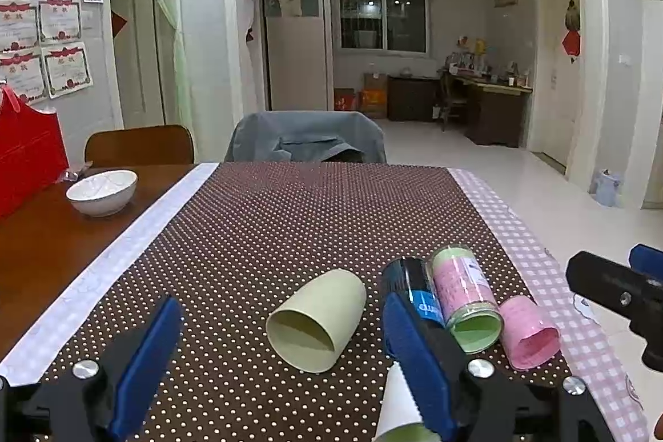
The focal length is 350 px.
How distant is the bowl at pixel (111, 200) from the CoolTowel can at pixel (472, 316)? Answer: roughly 661 millimetres
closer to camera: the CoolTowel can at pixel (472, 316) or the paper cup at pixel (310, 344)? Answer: The CoolTowel can is closer.
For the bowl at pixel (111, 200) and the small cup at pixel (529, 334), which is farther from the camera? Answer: The bowl is the more distant one.
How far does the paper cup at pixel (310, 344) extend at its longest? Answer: 117 millimetres or so.
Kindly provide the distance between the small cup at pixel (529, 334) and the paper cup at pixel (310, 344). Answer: The distance is about 236 millimetres.
